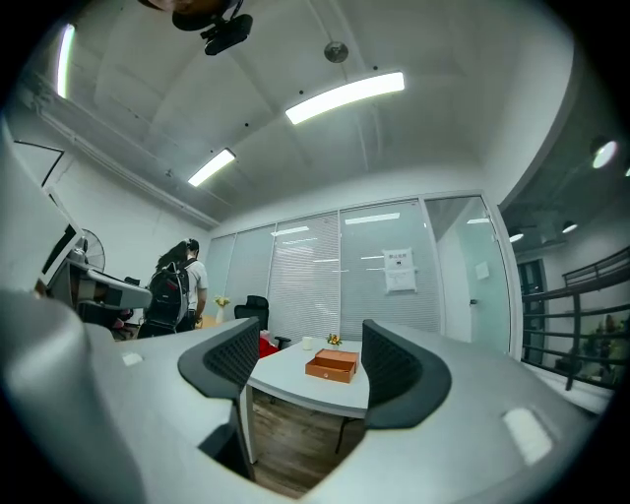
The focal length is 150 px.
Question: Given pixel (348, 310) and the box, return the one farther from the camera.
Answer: pixel (348, 310)

